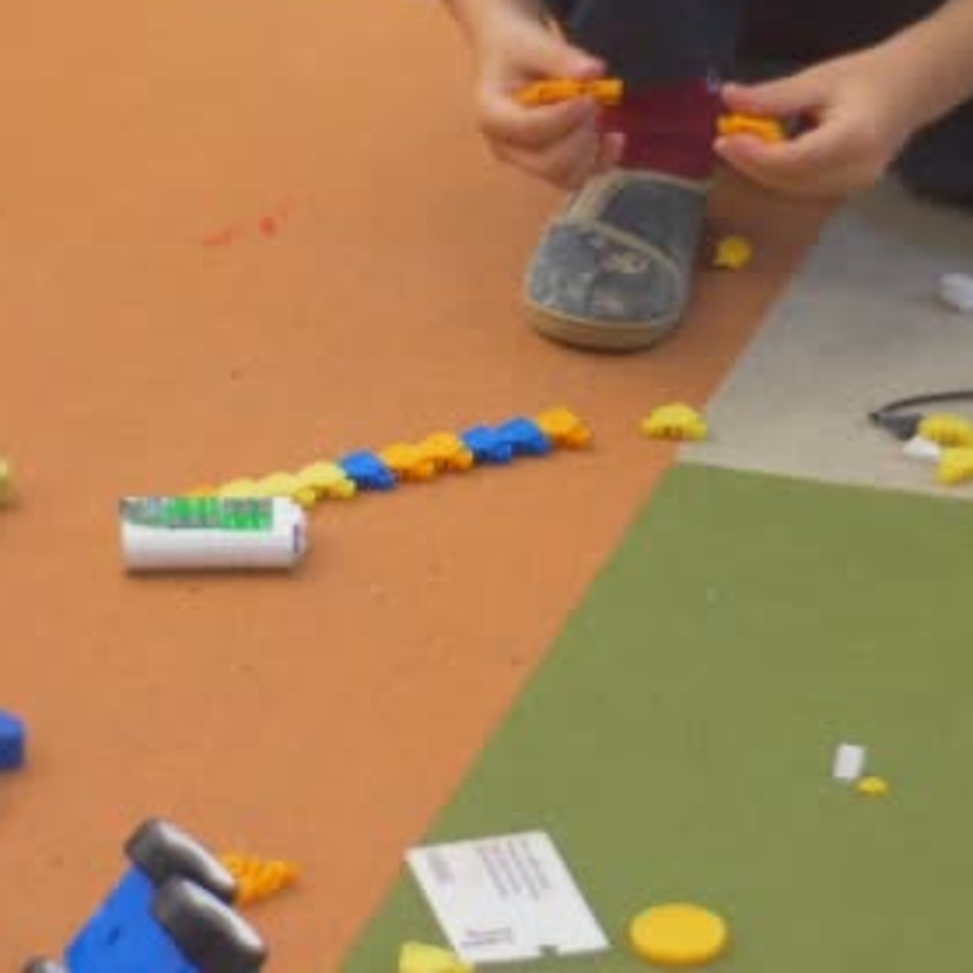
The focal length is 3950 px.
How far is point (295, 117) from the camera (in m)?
2.123
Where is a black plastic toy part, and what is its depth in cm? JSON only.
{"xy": [911, 414], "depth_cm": 182.4}
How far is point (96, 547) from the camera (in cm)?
169.8
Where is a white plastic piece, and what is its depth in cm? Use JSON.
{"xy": [211, 533], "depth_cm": 167.1}
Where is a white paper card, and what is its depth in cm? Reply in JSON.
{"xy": [505, 897], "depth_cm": 149.3}
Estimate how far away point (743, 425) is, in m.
1.819
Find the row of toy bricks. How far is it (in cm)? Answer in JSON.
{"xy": [418, 460], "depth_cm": 175.4}
